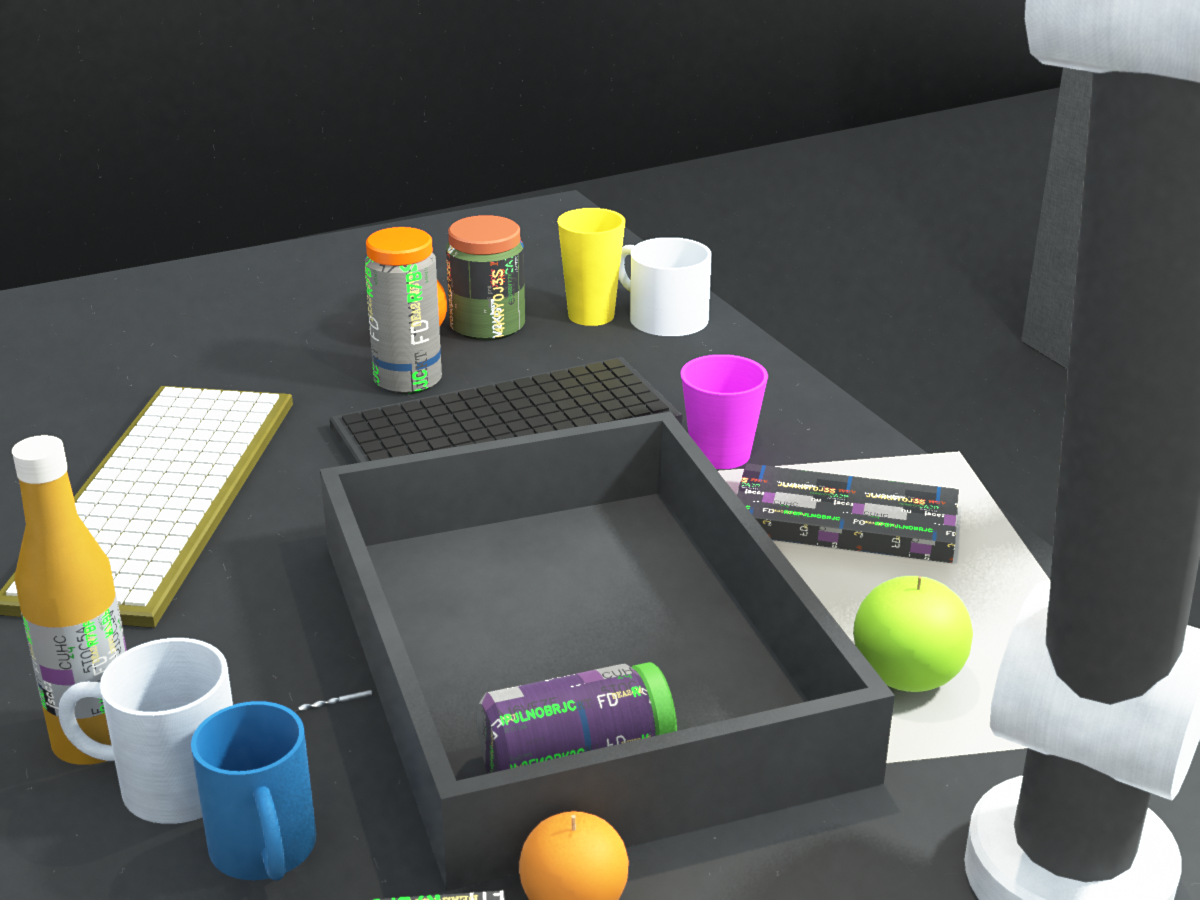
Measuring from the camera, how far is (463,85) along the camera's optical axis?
11.652 ft

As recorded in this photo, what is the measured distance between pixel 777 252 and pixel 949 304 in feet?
1.381

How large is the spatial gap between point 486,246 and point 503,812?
753 millimetres

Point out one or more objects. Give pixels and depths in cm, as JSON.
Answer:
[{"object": "keyboard", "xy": [169, 490], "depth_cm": 134.1}, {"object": "jar", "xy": [485, 277], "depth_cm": 158.8}]

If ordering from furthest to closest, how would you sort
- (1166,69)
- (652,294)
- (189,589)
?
1. (652,294)
2. (189,589)
3. (1166,69)

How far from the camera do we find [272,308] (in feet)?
5.561

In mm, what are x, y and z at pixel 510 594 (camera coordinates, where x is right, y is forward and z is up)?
(-70, 1234, -113)

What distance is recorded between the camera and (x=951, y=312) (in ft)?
10.464

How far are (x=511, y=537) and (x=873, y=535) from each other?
0.296m

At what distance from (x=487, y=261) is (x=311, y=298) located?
0.246 m

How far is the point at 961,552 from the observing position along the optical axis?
1293mm

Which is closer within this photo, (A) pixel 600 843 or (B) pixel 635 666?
(A) pixel 600 843

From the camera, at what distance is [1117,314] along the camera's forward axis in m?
0.683

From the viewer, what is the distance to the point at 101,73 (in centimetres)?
314.3

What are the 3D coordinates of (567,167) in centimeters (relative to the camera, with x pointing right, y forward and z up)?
(-7.8, 378.6, 67.8)

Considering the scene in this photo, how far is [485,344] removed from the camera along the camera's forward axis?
1.622m

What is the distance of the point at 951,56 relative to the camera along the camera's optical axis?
4.234 metres

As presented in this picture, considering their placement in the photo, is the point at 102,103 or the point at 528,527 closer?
the point at 528,527
